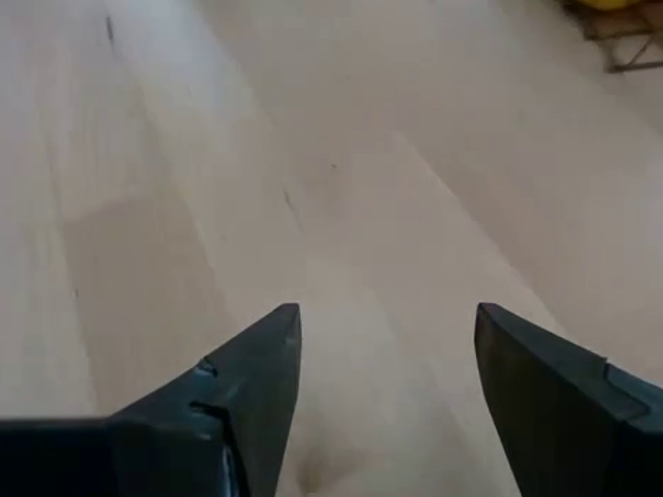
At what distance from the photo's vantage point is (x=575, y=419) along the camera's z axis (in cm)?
6.9

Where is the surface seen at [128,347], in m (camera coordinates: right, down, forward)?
(-0.065, 0.032, 0.150)

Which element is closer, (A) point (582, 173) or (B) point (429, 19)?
(A) point (582, 173)

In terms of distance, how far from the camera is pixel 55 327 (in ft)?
0.51

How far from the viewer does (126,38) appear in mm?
252

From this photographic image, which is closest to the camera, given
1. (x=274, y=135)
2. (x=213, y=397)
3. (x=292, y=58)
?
(x=213, y=397)

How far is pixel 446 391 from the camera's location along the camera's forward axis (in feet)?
0.43

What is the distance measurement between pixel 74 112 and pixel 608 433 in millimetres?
242

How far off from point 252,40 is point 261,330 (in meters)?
0.20

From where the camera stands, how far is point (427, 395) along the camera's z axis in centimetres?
13.2

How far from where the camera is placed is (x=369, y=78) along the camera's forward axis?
0.21 metres

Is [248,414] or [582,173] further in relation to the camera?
[582,173]

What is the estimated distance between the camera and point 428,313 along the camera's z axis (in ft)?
0.48

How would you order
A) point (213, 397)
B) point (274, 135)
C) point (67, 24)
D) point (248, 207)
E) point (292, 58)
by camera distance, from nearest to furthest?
1. point (213, 397)
2. point (248, 207)
3. point (274, 135)
4. point (292, 58)
5. point (67, 24)

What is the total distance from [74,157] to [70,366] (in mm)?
98

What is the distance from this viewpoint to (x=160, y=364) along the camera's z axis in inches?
5.72

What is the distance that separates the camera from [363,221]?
0.553 ft

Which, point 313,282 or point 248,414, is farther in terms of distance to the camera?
point 313,282

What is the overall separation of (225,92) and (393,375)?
15.3 centimetres

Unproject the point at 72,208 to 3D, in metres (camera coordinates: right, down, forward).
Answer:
(-0.102, -0.016, 0.186)

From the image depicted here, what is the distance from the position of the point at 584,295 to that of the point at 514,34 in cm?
14.4

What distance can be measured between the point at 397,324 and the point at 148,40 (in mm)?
208

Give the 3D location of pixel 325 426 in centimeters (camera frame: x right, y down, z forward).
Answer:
(-0.2, 5.0, 13.0)
